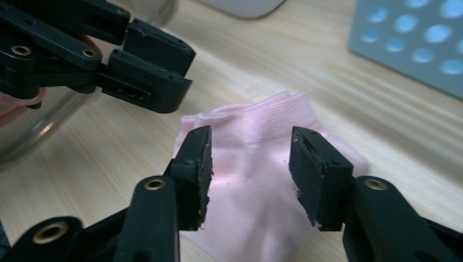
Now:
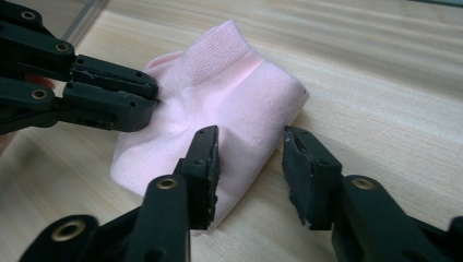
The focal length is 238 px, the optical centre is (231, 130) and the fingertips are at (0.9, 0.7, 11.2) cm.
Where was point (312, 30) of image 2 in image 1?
[370, 105]
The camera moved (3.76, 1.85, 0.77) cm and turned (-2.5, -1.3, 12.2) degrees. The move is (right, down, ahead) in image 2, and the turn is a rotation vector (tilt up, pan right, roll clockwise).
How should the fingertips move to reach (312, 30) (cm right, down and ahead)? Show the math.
In image 1: (370, 105)
Lens distortion: small
Without the rotation = (370, 105) rotated by (2.5, 1.3, -12.2) degrees = (369, 64)
Parallax in x = 369 - 312 = 57 px
Pixels from centre = 369 - 231 = 138 px
Depth = (focal length · move right - pixels from centre · move ahead) / parallax = (238 · 3.76 - 138 · 0.77) / 57 = (894.88 - 106.26) / 57 = 788.62 / 57 = 13.8 cm
Right of the camera = (x - centre x) · depth / focal length = (312 - 231) · 13.8 / 238 = 4.7 cm
Down from the camera = (y - centre y) · depth / focal length = (30 - 130) · 13.8 / 238 = -5.8 cm
From the fingertips = (right, down, depth) - fingertips = (4.7, -5.8, 13.8) - (0.9, 0.7, 11.2) = (3.8, -6.5, 2.6) cm
Is that point where the fingertips would close? no
